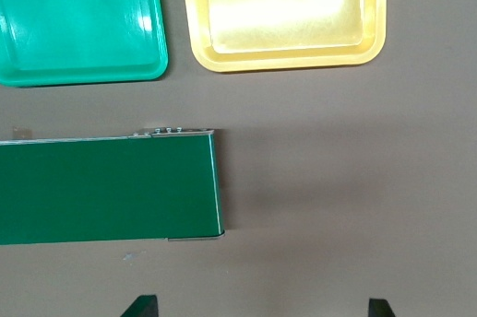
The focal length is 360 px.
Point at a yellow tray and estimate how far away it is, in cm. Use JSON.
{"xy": [266, 11], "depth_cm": 49.5}
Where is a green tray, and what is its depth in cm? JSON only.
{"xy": [143, 184], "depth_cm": 49.9}
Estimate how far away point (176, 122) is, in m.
0.541
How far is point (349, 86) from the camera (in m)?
0.528
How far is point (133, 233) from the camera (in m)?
0.518
